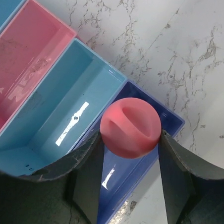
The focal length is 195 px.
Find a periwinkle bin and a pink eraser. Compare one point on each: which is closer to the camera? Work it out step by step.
Periwinkle bin: pixel (170, 121), depth ≈ 22.4 cm
Pink eraser: pixel (130, 122), depth ≈ 12.5 cm
Compare the depths: 12.5 < 22.4
Closer to the camera: pink eraser
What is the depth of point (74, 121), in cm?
27.5
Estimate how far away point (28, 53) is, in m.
0.265
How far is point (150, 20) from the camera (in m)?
0.278
